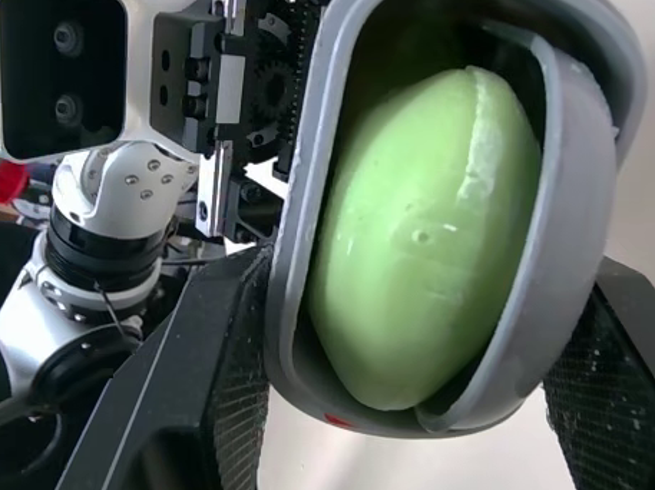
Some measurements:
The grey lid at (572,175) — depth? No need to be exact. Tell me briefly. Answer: 60 mm or so.
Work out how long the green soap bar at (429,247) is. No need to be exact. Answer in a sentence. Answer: My estimate is 44 mm.
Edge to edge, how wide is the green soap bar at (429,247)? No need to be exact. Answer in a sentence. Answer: It's about 23 mm across.
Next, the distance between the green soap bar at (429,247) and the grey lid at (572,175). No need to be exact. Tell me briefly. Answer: Somewhere around 17 mm.
